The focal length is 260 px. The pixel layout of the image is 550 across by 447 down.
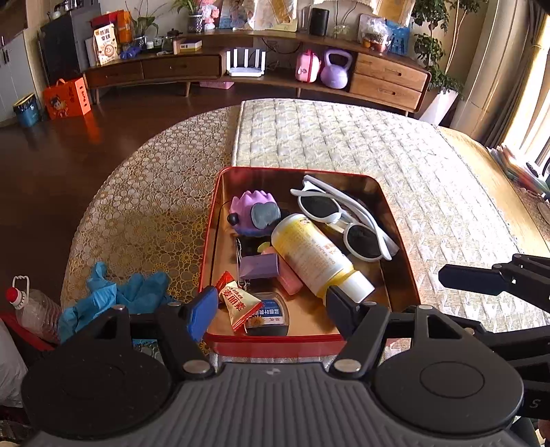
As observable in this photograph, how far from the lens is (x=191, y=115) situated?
4.716 feet

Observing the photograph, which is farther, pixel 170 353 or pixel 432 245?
pixel 432 245

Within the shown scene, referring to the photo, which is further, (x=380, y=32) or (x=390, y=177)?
(x=380, y=32)

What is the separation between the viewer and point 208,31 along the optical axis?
4.332ft

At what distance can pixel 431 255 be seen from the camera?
0.296 meters

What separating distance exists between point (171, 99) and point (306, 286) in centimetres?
181.0

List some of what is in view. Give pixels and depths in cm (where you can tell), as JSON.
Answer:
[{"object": "purple toy", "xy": [252, 213], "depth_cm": 24.2}, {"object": "round blue-labelled box", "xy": [271, 313], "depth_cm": 21.5}, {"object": "quilted mat", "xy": [378, 154], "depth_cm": 43.0}, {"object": "red candy packet", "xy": [237, 303], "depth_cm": 21.1}, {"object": "yellow bottle", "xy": [309, 250], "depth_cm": 22.7}, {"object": "plastic bottle", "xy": [31, 309]}]

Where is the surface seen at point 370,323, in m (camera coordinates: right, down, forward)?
(0.035, 0.034, 0.084)

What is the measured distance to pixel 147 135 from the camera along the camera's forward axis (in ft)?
4.221

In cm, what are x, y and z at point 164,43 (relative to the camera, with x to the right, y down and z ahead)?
(-72.9, -126.2, 129.5)

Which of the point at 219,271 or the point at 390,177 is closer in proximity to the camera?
the point at 219,271

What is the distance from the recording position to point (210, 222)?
0.225 meters

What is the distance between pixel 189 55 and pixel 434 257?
1.721 meters

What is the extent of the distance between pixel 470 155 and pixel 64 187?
1695 millimetres

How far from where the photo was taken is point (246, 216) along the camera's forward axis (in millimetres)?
246

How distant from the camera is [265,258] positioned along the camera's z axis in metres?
0.237

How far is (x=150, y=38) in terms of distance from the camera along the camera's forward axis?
1425 mm

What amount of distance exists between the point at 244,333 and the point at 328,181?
0.189 metres
